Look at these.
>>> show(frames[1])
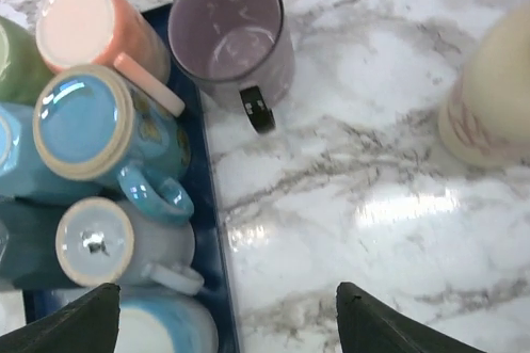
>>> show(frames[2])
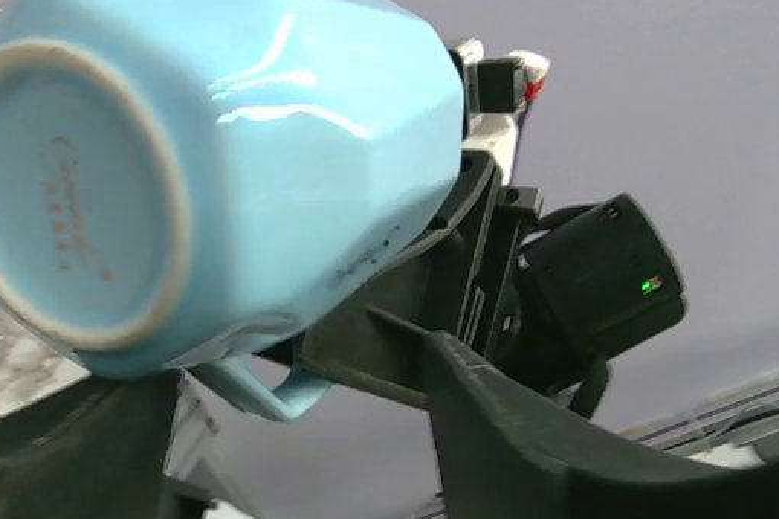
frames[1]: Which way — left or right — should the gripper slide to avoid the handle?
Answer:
Right.
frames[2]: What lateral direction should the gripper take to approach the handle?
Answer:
Left.
